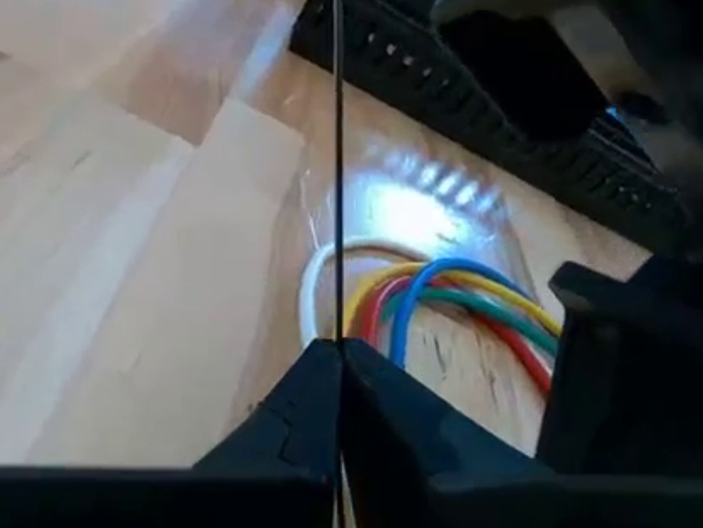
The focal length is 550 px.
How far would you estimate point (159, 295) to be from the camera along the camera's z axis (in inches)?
6.16

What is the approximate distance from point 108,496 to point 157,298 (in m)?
0.130

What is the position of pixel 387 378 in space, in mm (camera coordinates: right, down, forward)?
(5, 17, 84)

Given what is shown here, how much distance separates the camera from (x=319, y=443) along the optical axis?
63 mm

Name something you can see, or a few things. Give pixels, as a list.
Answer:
- cables (445, 297)

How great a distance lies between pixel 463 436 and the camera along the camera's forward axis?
0.067 meters

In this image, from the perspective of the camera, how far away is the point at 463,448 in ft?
0.209

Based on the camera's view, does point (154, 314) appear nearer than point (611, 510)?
No

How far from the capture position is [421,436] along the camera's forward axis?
6.6cm

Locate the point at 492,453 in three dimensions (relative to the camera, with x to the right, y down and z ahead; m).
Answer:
(0.016, 0.021, 0.063)

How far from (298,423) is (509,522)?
3.3 centimetres

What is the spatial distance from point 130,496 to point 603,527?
0.098ft

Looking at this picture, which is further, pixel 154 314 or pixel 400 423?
pixel 154 314

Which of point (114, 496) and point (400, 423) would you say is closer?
point (114, 496)

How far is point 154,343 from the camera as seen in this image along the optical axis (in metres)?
0.144

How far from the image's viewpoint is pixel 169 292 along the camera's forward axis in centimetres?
16.0

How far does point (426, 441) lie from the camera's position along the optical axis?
0.213 ft

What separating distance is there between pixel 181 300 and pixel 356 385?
9.2cm
